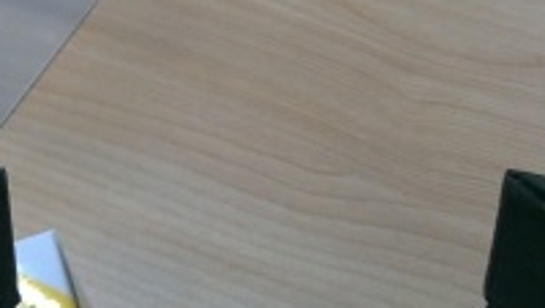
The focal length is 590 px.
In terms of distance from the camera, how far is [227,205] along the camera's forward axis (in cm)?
21.8

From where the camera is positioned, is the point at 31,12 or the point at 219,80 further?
the point at 219,80

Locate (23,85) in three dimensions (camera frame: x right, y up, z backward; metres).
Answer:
(-0.103, 0.028, -0.235)

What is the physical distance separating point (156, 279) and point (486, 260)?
0.115 metres

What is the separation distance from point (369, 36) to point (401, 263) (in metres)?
0.110

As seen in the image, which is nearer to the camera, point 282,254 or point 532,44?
point 282,254

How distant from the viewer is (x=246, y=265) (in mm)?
205

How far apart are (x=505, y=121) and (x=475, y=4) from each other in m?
0.071

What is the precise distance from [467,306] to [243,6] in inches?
6.32

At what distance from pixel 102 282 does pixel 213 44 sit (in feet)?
0.389

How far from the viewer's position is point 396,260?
21.3cm

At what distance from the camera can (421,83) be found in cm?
26.2

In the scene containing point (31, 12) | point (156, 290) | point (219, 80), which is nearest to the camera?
point (156, 290)

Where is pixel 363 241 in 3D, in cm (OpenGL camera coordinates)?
(3.1, -3.1, -21.5)

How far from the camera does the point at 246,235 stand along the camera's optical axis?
0.211 m

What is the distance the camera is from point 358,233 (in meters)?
0.217

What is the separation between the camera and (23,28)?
0.224m

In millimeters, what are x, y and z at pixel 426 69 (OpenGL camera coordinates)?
(65, 36, -267)

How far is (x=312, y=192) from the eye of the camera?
0.737 ft

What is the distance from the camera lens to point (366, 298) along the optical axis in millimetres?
203

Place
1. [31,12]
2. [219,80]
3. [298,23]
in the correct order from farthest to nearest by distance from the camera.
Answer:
[298,23]
[219,80]
[31,12]

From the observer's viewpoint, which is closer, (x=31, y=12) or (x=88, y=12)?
(x=31, y=12)

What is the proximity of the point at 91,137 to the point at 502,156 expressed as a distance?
0.161 metres
